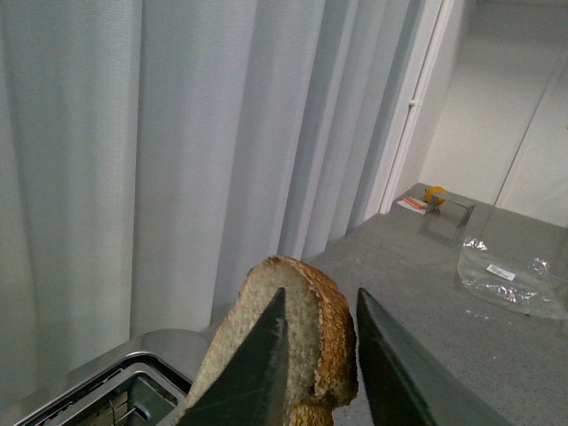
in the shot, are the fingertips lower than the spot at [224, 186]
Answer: yes
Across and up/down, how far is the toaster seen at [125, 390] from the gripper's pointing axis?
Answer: left: 4.4 inches / down: 5.7 inches
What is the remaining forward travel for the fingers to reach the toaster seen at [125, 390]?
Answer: roughly 2.6 inches
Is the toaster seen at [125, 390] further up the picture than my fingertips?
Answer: no
